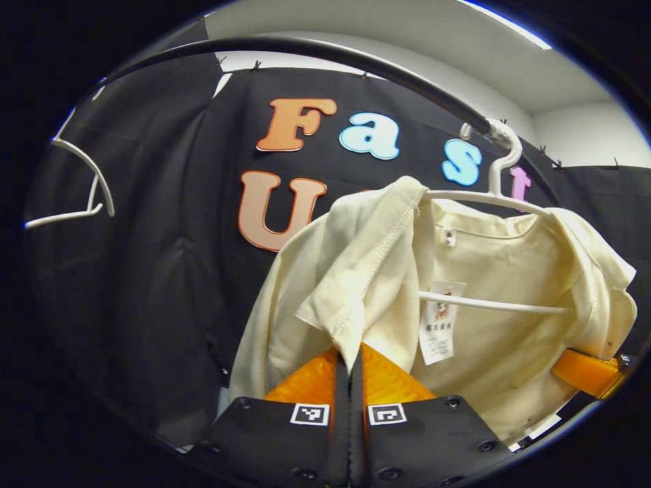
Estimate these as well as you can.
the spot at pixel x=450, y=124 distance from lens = 71.8 cm
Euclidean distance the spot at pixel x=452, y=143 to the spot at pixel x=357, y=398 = 99.3 cm
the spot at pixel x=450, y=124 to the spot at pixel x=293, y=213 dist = 82.7 cm
